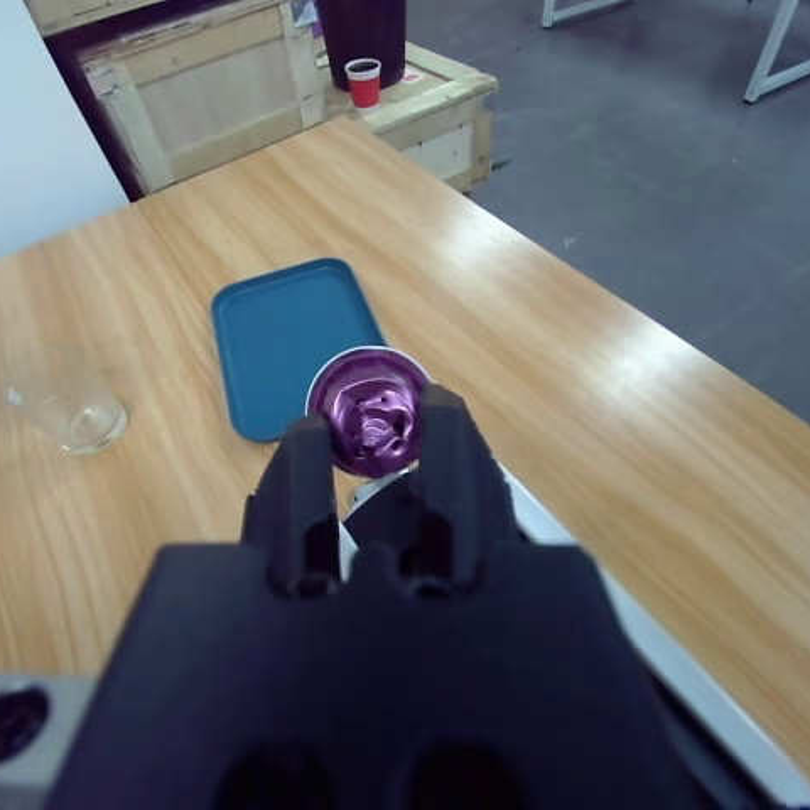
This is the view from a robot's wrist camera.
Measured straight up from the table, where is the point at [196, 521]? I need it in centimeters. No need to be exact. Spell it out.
Zero centimetres
